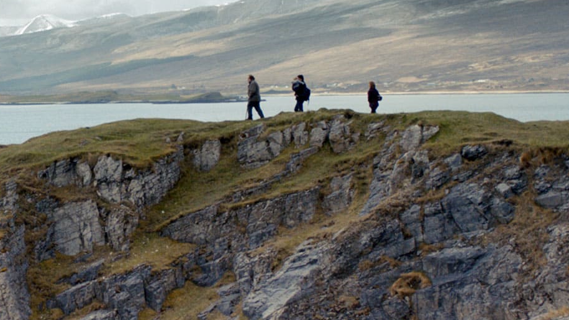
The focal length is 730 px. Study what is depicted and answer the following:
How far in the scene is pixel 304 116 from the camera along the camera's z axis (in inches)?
1733

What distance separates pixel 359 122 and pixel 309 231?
8.71 m

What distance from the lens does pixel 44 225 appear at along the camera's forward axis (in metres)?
38.7

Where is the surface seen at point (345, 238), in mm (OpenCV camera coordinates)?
(2721, 3546, 33054)

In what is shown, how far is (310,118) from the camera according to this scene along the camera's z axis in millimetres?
43415

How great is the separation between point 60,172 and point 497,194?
77.3ft

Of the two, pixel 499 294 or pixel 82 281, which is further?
pixel 82 281

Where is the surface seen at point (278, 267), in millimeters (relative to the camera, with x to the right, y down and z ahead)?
(-290, 5019, 33890)

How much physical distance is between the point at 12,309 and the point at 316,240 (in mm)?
15084

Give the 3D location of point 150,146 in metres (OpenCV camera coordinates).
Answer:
(-8.16, -0.83, 43.80)

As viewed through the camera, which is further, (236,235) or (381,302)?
(236,235)

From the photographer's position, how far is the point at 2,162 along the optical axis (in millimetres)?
41464

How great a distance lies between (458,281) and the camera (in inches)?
1236

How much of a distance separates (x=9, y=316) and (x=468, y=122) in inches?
996

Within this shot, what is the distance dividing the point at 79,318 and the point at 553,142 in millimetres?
23941

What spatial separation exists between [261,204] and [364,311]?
31.1 ft

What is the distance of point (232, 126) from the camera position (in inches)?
1811

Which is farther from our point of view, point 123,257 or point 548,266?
point 123,257

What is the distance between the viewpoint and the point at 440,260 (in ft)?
105

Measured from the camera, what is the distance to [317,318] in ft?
102

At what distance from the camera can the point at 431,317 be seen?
31404mm
